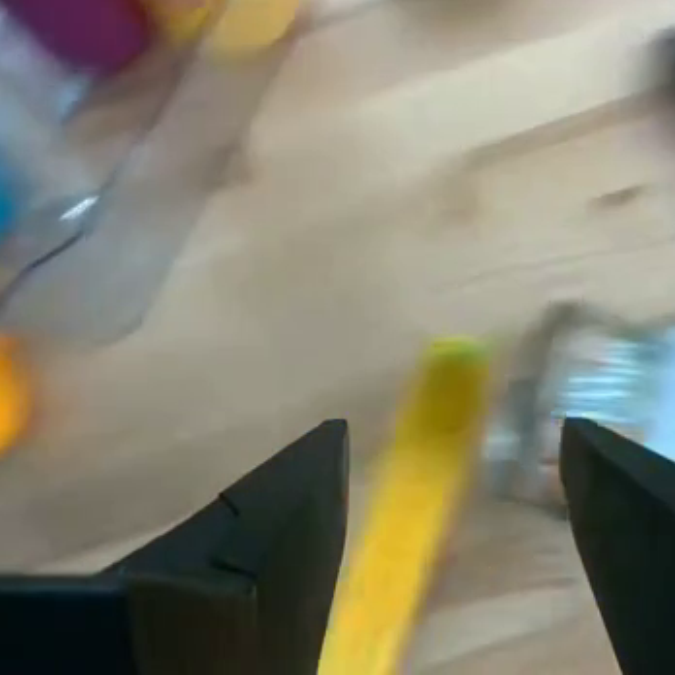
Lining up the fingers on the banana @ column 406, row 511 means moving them 0.8 cm to the left and 10.9 cm down.
